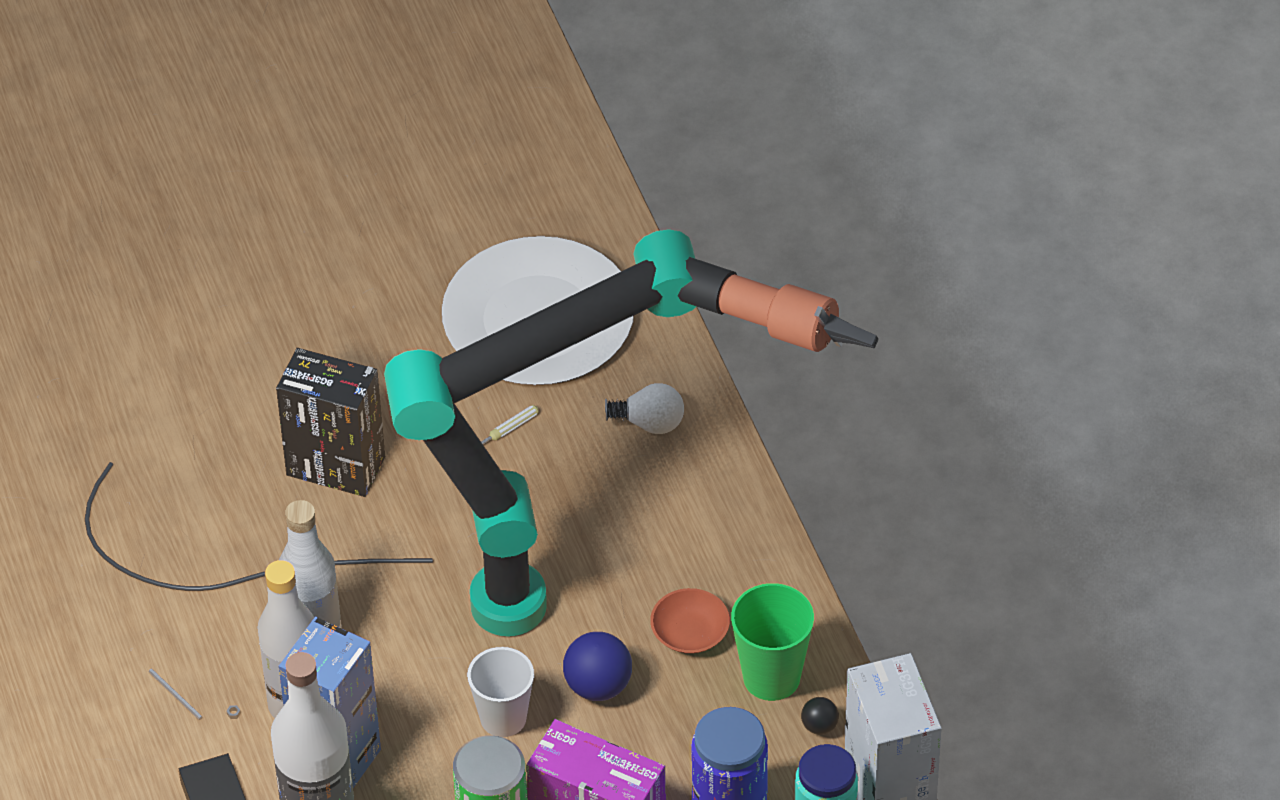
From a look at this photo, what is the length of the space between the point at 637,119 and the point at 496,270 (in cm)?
138.5

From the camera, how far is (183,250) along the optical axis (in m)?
5.36

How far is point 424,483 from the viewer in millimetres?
5146

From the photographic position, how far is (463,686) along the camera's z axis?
4.97 metres

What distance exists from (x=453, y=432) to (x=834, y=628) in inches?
20.45

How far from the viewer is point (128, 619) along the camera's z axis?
5036 mm

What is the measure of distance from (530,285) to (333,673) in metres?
0.72

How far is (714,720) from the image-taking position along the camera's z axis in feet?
15.68

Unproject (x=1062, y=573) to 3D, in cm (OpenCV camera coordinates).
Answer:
(55.5, 22.8, 616.4)

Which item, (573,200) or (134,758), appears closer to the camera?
(134,758)

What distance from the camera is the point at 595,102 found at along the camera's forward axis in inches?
216.32

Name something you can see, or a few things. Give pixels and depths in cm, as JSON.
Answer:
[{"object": "box", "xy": [331, 422], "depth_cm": 504.7}, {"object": "ball", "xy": [819, 715], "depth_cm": 490.2}]

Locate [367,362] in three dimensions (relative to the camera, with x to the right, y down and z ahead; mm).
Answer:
(-305, -42, 5254)

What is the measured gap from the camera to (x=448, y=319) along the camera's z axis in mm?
5269

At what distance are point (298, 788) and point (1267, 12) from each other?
8.494 feet

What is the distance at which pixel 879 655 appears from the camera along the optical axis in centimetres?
608.5

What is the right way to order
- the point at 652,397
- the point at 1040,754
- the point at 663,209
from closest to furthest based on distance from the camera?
1. the point at 652,397
2. the point at 1040,754
3. the point at 663,209
